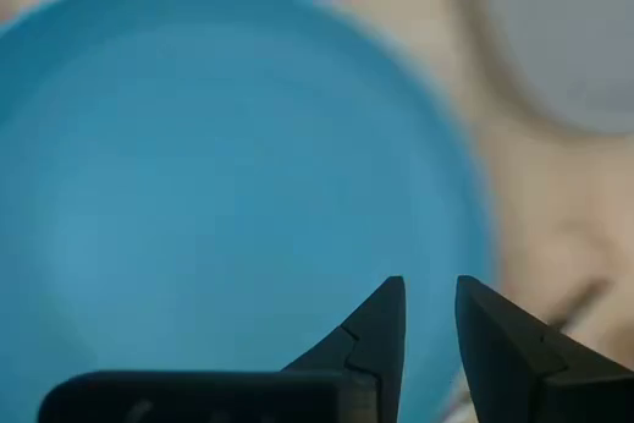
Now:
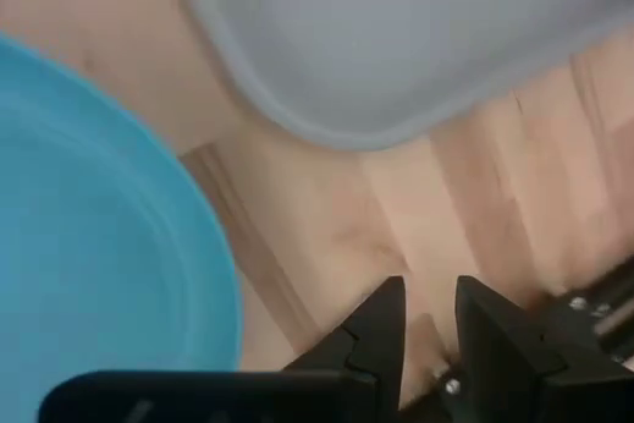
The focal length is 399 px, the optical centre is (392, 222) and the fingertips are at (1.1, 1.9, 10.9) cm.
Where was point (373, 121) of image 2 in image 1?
[617, 109]
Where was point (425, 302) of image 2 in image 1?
out of view
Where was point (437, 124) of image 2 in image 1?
out of view
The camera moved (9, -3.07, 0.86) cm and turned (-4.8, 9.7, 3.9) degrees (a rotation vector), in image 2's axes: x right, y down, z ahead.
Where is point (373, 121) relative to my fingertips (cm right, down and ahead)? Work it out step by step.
Match in image 1: (617, 109)
Lens distortion: small
Without the rotation = (617, 109) rotated by (4.8, -9.7, -3.9) degrees = (531, 70)
Disparity in x = 531 - 373 = 158 px
Pixels from centre = 531 - 392 = 139 px
Depth = (focal length × move right - pixels from centre × move ahead) / disparity = (399 × 9 - 139 × 0.86) / 158 = (3591 - 119.54) / 158 = 3471.46 / 158 = 22.0 cm
Right of the camera = (x - centre x) × depth / focal length = (373 - 392) × 22.0 / 399 = -1.0 cm
Down from the camera = (y - centre y) × depth / focal length = (121 - 222) × 22.0 / 399 = -5.6 cm
From the fingertips = (right, down, depth) - fingertips = (-1.0, -5.6, 22.0) - (1.1, 1.9, 10.9) = (-2.1, -7.5, 11.1) cm
If I closed now, would that point be between the fingertips? no
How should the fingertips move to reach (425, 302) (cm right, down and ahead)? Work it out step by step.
Match in image 1: out of view, so can't triangulate
Estimated depth ≈ 27.1 cm
Right of the camera = (x - centre x) × depth / focal length = (425 - 392) × 27.1 / 399 = 2.2 cm
Down from the camera = (y - centre y) × depth / focal length = (302 - 222) × 27.1 / 399 = 5.4 cm
From the fingertips = (right, down, depth) - fingertips = (2.2, 5.4, 27.1) - (1.1, 1.9, 10.9) = (1.1, 3.5, 16.2) cm
If I closed now, would that point be between the fingertips? no
